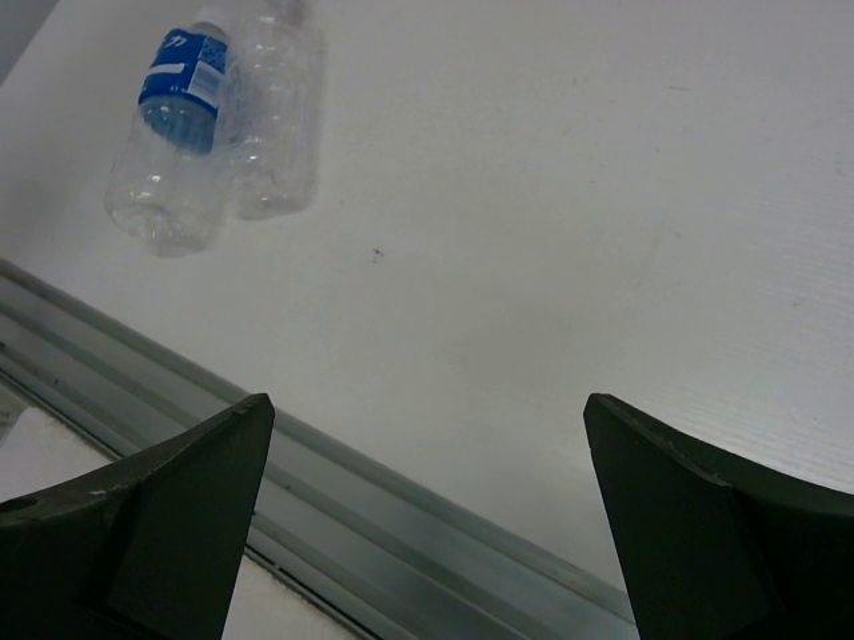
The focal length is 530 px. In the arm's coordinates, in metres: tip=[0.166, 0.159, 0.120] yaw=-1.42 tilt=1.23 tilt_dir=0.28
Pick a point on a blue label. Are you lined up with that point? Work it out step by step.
Blue label: pixel (188, 67)
Spot straight below the gripper: (519, 458)
Gap right in the image ≈ -0.212 m
Gap up in the image ≈ 0.284 m
Image right, in the arm's axes = (cos(yaw), sin(yaw)) = (cos(-1.42), sin(-1.42)) = (0.150, -0.989)
Image up, in the arm's axes = (-sin(yaw), cos(yaw)) = (0.989, 0.150)
Move = gap right · image right + gap up · image up = -0.212 · (0.150, -0.989) + 0.284 · (0.989, 0.150) = (0.249, 0.252) m
Goal = tip + move = (0.166, 0.159) + (0.249, 0.252) = (0.415, 0.411) m
Distance to move = √(0.249² + 0.252²) = 0.354 m
Lined up (within 0.02 m)? 0.354 ≥ 0.02, so no
